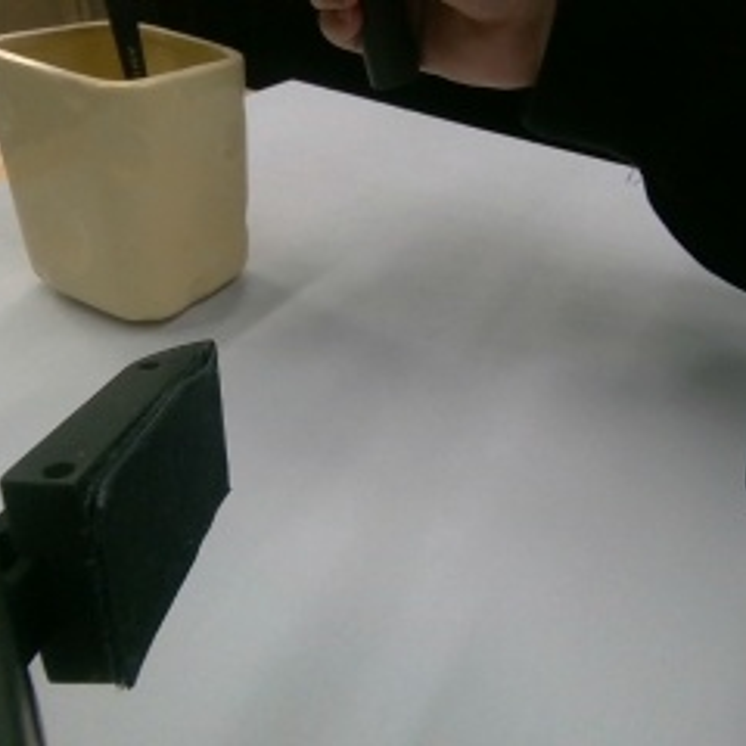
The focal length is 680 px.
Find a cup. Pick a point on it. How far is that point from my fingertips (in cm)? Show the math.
Where the fingertips would meet: pixel (479, 385), depth ≈ 11.2 cm
Cup: pixel (125, 147), depth ≈ 25.8 cm
Ahead = object depth - fingertip depth = 25.8 - 11.2 = 14.6 cm
Right of the fingertips ≈ -12.3 cm
Down from the fingertips ≈ -8.9 cm
Distance = sqrt(ahead^2 + right^2 + down^2) = sqrt(14.6^2 + (-12.3)^2 + (-8.9)^2) = 21.1 cm
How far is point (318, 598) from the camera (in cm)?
21.6
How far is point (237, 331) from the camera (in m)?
0.32
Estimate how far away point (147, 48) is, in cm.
31.5
